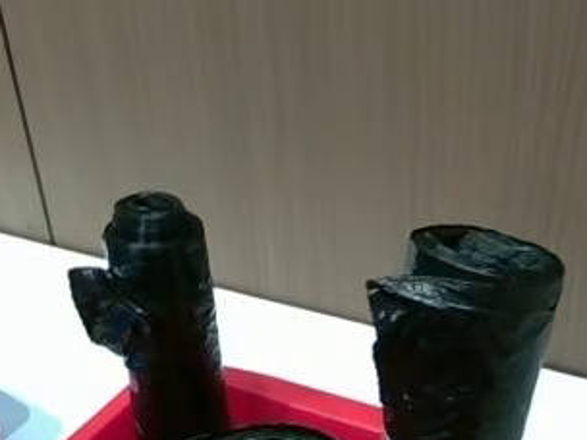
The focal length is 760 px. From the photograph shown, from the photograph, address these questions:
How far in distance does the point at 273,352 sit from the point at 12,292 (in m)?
0.227

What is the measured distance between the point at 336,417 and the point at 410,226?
17.7 centimetres

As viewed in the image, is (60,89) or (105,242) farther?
(60,89)

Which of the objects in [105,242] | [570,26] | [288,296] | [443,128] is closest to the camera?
[105,242]

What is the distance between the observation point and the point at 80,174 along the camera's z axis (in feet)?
1.947

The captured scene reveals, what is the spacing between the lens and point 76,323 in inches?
20.85

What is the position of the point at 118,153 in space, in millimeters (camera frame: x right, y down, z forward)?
(-130, -49, 561)

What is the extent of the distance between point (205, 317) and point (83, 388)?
20.7 cm

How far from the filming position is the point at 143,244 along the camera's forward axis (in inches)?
10.86

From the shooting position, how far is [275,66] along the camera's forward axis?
18.30 inches

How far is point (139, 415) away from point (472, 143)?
0.760 feet

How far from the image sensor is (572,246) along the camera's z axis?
41.7cm

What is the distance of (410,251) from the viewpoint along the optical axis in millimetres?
241

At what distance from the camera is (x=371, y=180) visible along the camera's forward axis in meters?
0.463

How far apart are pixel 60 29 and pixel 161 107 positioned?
98 mm

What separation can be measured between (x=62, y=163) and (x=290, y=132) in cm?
21.6

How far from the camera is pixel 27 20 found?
21.78 inches

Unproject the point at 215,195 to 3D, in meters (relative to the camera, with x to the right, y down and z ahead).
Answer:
(-0.055, -0.016, 0.530)

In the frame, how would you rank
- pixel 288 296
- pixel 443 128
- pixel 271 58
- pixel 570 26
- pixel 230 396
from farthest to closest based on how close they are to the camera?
pixel 288 296 > pixel 271 58 > pixel 443 128 > pixel 570 26 > pixel 230 396

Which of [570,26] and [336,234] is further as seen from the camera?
[336,234]

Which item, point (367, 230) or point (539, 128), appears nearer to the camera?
point (539, 128)

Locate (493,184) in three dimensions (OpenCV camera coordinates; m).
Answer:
(0.108, -0.019, 0.425)

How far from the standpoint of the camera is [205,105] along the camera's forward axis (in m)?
0.504
